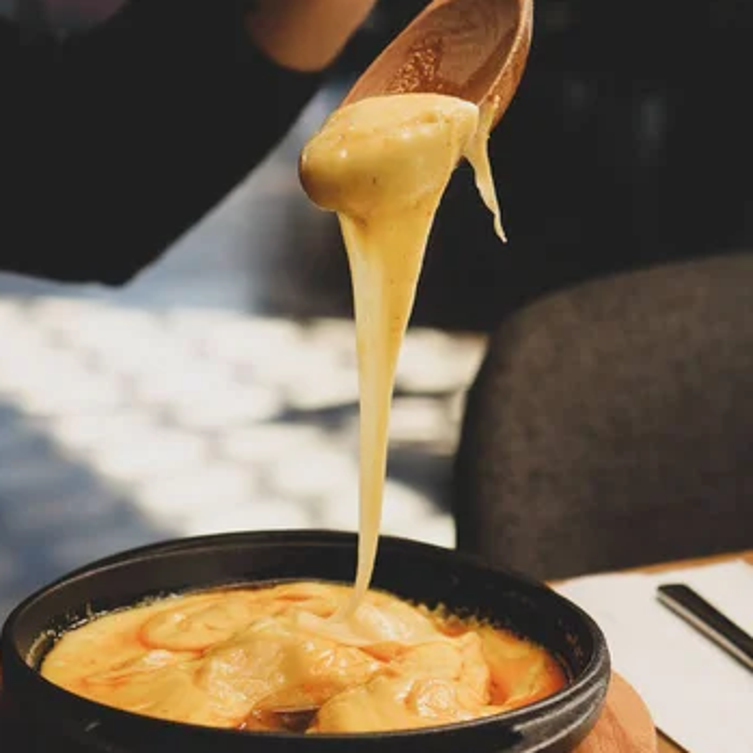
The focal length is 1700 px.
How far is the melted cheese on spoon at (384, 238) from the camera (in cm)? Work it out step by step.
Opposite edges: (310, 139), (365, 589)
Physical span parallel to the image plane ~ 11.0 cm
Span in the image = sqrt((365 - 310)**2 + (589 - 139)**2) = 453 px
Depth = focal length * physical span / span in the image = 1700 * 11.0 / 453 = 41.3 cm
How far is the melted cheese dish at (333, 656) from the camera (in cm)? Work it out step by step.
Opposite edges: (40, 663), (558, 663)
Physical span parallel to the image plane ~ 12.1 cm
Span in the image = 558 - 40 = 518 px
Depth = focal length * physical span / span in the image = 1700 * 12.1 / 518 = 39.7 cm
